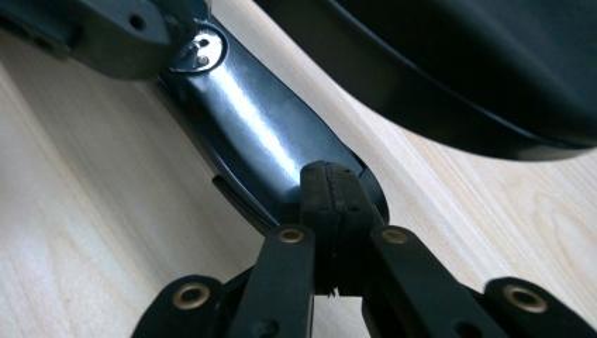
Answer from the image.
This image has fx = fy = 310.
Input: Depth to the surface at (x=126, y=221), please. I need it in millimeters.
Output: 108
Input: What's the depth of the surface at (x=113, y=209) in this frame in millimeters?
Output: 108
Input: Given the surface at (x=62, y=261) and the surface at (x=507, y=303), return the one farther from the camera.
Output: surface at (x=62, y=261)
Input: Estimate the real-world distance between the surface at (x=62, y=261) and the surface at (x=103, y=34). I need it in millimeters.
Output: 74
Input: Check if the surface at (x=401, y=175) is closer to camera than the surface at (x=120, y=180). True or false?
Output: False
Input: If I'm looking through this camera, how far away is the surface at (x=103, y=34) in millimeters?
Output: 71
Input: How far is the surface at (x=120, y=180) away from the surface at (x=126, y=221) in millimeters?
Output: 16
